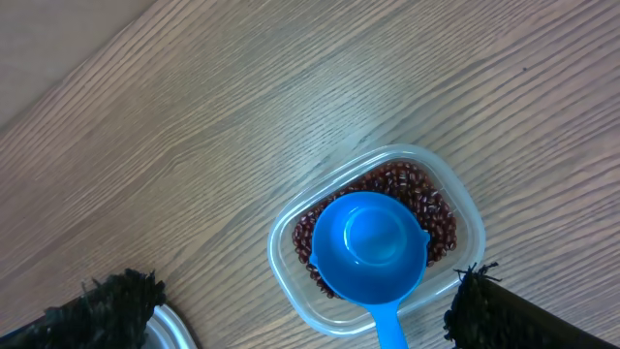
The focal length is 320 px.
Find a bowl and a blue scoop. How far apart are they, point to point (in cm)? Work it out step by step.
Bowl: at (334, 316), depth ≈ 25.9 cm
Blue scoop: at (371, 238), depth ≈ 27.1 cm
Offset across the image ≈ 7.0 cm
Depth offset = 27.1 − 25.9 = 1.2 cm
Distance = √(offset across the image² + depth offset²) = √(7.0² + 1.2²) = 7.1 cm
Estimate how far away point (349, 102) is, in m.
0.314
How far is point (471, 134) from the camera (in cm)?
29.2
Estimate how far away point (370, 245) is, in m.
0.270
